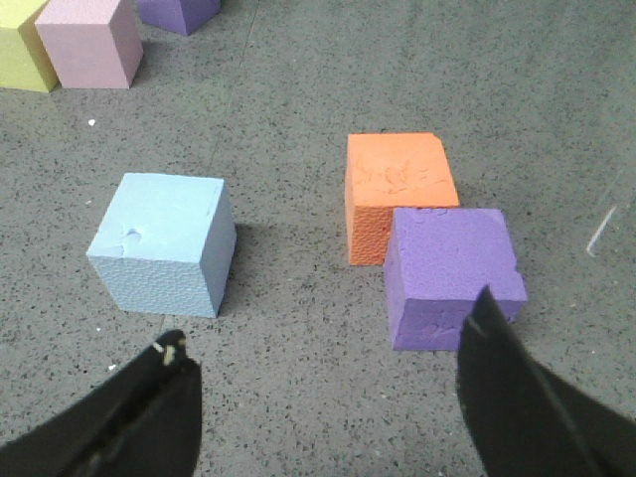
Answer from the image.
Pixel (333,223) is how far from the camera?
346mm
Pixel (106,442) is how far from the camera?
72mm
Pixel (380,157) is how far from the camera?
303mm
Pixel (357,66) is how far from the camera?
470mm
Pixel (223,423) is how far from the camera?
259mm
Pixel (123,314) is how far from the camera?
301mm
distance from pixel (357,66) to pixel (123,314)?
311mm
